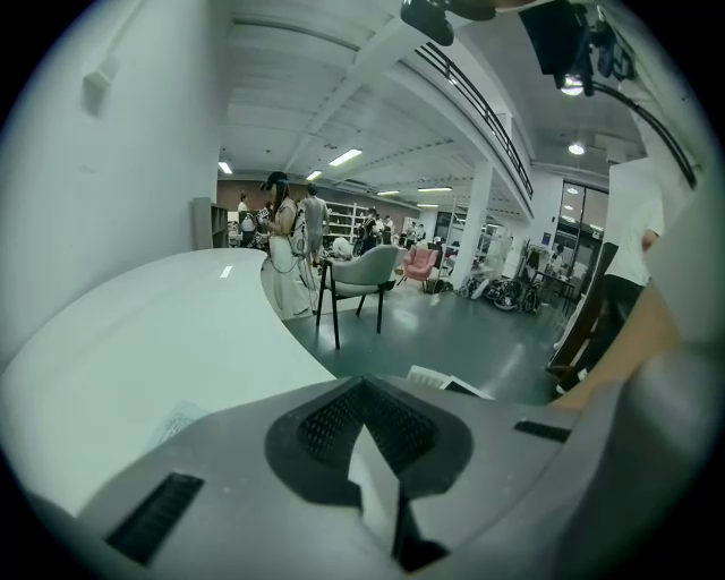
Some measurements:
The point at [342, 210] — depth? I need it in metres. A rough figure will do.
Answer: 4.8 m.
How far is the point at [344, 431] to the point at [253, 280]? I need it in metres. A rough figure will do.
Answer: 0.4 m.
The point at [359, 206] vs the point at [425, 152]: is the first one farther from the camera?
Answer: Yes.
